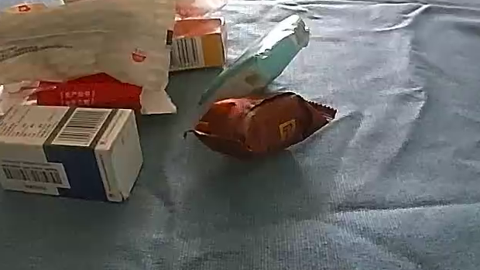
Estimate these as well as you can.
| gripper opening for the brown snack wrapper @ (x=242, y=128) (millimetres) | 29 |
